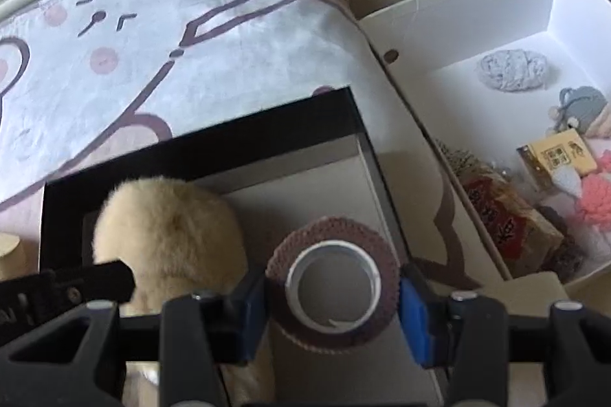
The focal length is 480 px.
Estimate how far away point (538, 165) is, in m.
0.45
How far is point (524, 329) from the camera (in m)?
0.09
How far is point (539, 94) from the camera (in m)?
0.51
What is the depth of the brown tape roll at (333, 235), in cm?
13.5
